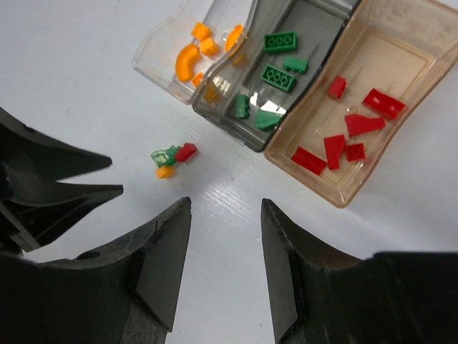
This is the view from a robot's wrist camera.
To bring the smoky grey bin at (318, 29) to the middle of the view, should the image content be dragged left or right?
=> Left.
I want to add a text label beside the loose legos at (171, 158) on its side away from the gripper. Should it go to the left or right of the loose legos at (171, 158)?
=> Left.
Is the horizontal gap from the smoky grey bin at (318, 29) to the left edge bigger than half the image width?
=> Yes.
